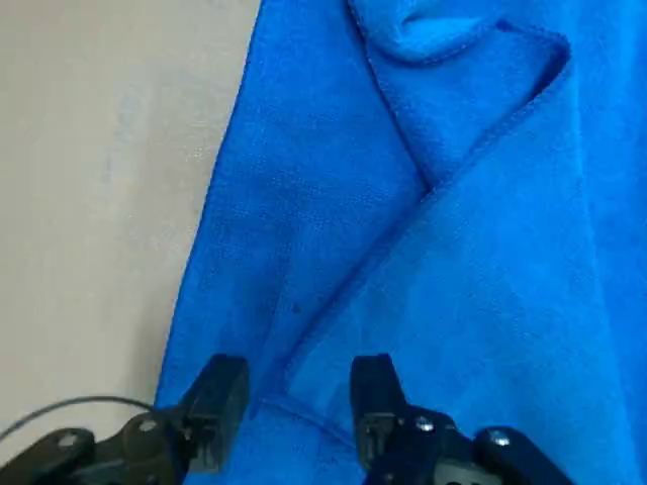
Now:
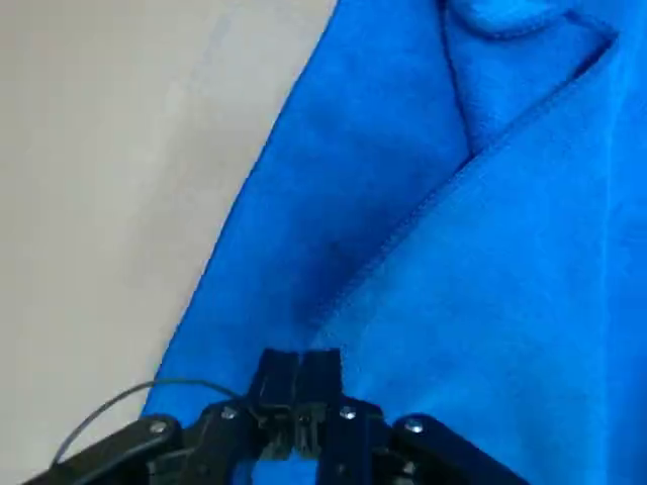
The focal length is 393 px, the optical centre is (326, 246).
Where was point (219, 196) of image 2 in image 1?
[162, 273]
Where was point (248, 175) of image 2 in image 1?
[188, 246]
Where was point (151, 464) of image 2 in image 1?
on the gripper
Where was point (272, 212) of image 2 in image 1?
[220, 282]
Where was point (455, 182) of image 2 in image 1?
[409, 219]
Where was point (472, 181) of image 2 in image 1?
[427, 214]
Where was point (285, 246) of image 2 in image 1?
[241, 314]
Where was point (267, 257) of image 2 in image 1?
[223, 328]
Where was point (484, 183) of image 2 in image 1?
[441, 214]
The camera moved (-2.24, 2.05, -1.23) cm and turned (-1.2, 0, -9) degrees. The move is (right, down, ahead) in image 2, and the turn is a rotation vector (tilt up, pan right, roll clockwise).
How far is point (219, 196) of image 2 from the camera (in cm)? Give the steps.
Same point in image 1: (162, 273)
Lens distortion: small
Without the rotation = (162, 273) rotated by (1.2, 0, 9) degrees = (161, 239)
Parallax in x = 161 - 219 = -58 px
Pixels from centre = 161 - 326 = -165 px
Depth = (focal length · move right - pixels from centre · move ahead) / parallax = (393 · (-2.24) - (-165) · (-1.23)) / (-58) = (-880.32 - 202.95) / (-58) = -1083.27 / (-58) = 18.7 cm
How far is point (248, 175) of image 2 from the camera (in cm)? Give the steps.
Same point in image 1: (188, 246)
Lens distortion: small
Without the rotation = (188, 246) rotated by (1.2, 0, 9) degrees = (190, 216)
Parallax in x = 190 - 248 = -58 px
Pixels from centre = 190 - 326 = -136 px
Depth = (focal length · move right - pixels from centre · move ahead) / parallax = (393 · (-2.24) - (-136) · (-1.23)) / (-58) = (-880.32 - 167.28) / (-58) = -1047.6 / (-58) = 18.1 cm
